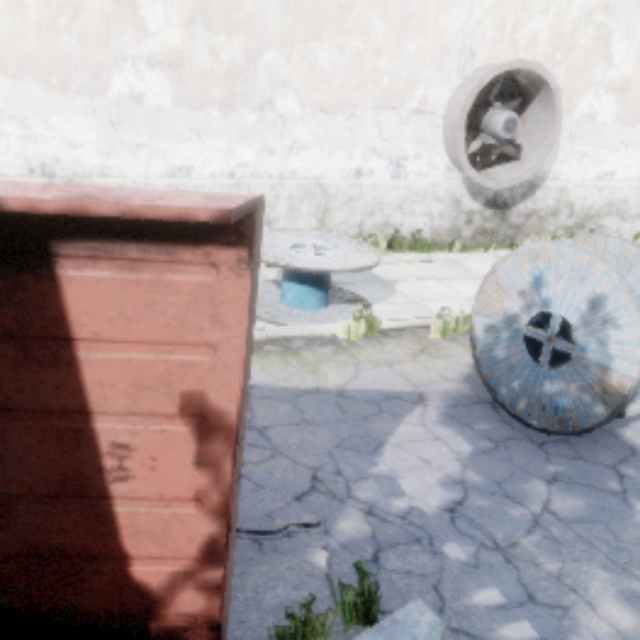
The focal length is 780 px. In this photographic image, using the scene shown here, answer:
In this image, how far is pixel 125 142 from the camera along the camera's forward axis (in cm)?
1255

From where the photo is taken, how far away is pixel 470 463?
8022mm

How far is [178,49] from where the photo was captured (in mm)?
12420

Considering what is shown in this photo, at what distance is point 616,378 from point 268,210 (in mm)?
7535

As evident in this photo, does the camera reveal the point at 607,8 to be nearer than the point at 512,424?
No

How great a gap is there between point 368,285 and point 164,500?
30.0 ft

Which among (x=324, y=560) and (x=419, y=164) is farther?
(x=419, y=164)

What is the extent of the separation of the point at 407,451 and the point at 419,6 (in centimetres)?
882

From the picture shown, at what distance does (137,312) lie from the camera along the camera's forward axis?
397cm

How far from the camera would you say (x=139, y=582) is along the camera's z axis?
458 cm

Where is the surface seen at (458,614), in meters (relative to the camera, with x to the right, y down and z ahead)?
(1.02, 2.23, 5.83)

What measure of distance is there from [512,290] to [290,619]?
500 cm

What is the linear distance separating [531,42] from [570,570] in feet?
36.7

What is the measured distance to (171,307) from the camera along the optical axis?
399cm

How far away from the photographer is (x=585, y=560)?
22.0 ft

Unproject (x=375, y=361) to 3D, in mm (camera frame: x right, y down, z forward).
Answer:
(679, 579, 10240)

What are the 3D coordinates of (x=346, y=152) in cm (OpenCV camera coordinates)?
(39, -291, 1428)

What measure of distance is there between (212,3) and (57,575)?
10202 millimetres

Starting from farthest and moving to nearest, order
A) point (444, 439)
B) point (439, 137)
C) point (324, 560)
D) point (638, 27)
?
point (638, 27) → point (439, 137) → point (444, 439) → point (324, 560)

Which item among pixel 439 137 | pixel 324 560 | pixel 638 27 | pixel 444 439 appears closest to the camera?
pixel 324 560

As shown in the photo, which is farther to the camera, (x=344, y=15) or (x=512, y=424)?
(x=344, y=15)

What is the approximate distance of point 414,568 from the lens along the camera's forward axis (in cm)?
628

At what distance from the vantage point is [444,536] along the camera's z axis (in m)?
6.76
